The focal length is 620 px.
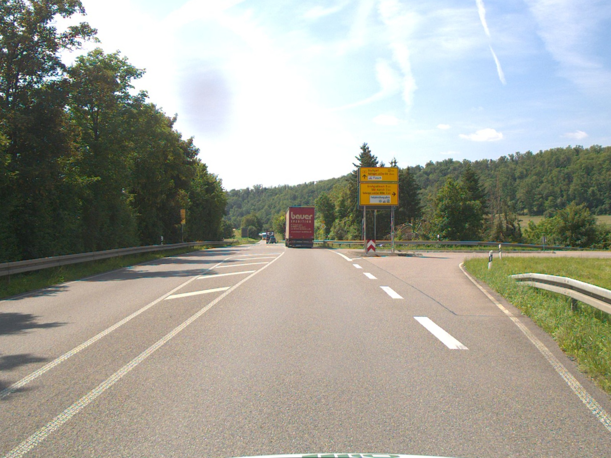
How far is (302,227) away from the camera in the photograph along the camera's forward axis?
60349mm

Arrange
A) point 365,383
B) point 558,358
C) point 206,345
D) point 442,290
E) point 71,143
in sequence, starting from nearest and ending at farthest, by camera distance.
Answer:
point 365,383 < point 558,358 < point 206,345 < point 442,290 < point 71,143

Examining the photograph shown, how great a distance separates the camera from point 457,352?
7.70 m

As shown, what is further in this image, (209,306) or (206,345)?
(209,306)

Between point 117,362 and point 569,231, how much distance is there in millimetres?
73009

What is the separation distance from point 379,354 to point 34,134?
820 inches

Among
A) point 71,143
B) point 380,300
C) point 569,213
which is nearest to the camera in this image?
point 380,300

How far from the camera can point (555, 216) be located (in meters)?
74.6

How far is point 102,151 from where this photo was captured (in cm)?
3298

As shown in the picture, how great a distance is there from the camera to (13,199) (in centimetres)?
2197

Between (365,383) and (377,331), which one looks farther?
(377,331)

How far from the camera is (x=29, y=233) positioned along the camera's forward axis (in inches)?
913

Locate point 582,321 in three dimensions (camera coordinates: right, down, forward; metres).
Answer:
(4.20, 1.34, 9.27)

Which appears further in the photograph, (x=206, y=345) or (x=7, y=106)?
(x=7, y=106)

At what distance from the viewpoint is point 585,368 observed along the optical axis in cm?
682

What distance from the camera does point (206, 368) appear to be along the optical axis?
667 centimetres

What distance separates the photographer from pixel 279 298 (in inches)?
531

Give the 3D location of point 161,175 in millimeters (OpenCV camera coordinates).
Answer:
(-10718, -3805, 46037)

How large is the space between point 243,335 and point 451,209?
194 ft

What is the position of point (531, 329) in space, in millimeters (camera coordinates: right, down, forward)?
(3546, 1500, 9596)

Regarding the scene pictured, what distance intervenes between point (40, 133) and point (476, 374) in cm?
2234

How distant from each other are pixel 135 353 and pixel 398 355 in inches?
126

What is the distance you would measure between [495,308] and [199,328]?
6.17 meters
